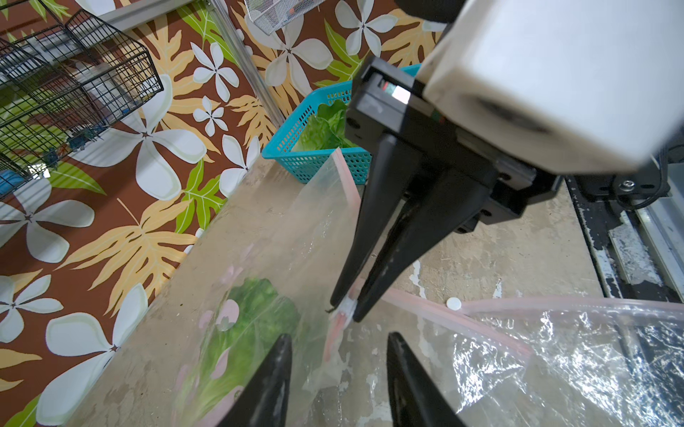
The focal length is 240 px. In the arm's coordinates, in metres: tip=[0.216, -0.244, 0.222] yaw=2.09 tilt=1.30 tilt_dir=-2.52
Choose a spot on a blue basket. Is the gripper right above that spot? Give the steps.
Blue basket: pixel (302, 163)
Where the gripper would land: (421, 424)
Gap right in the image: about -0.130 m
Gap up in the image: about 0.377 m
Image right, in the arm's axes = (cos(yaw), sin(yaw)) = (cos(2.09), sin(2.09)) = (-0.496, 0.868)
Image up, in the arm's axes = (-sin(yaw), cos(yaw)) = (-0.868, -0.496)
Move = gap right * image right + gap up * image up = -0.130 * (-0.496, 0.868) + 0.377 * (-0.868, -0.496) = (-0.263, -0.300) m
Goal = tip + move = (0.216, -0.244) + (-0.263, -0.300) = (-0.047, -0.544) m
Distance to move = sqrt((-0.263)^2 + (-0.300)^2) = 0.399 m
Lined up (within 0.02 m)? 0.399 >= 0.02, so no
